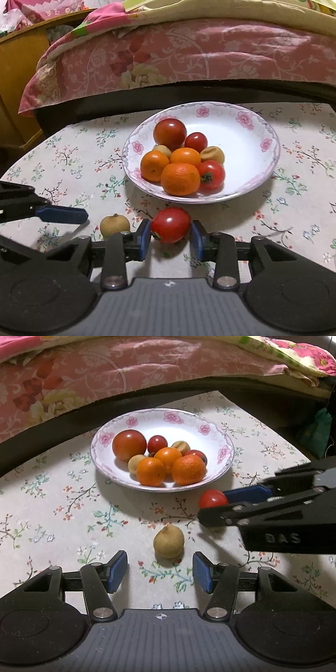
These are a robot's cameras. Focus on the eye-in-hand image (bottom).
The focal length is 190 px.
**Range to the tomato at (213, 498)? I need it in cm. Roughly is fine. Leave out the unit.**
18

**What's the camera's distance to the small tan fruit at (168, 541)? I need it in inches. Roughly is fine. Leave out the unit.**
6

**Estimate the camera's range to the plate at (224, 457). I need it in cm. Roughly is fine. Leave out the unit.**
23

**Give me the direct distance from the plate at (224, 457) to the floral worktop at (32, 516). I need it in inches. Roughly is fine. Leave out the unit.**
10

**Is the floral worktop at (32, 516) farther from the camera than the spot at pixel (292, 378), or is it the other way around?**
spot at pixel (292, 378)

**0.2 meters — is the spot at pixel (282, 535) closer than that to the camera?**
Yes

